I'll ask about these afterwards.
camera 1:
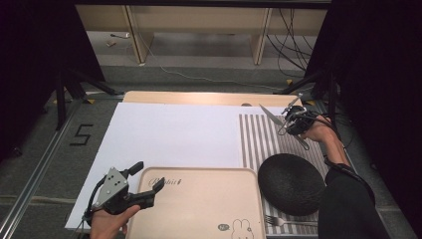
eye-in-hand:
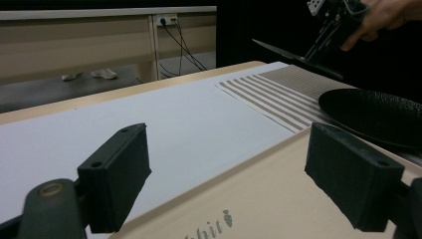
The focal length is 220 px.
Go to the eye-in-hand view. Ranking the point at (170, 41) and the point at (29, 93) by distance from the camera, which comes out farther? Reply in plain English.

The point at (29, 93), I'd say.

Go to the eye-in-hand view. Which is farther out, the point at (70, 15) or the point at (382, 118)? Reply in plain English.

Looks like the point at (70, 15).

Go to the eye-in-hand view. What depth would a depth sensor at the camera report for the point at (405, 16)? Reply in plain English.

0.380 meters or so.

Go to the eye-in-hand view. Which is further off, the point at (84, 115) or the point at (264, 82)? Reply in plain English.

The point at (264, 82) is more distant.

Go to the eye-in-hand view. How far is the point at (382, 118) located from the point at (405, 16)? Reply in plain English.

I'd say 0.184 meters.

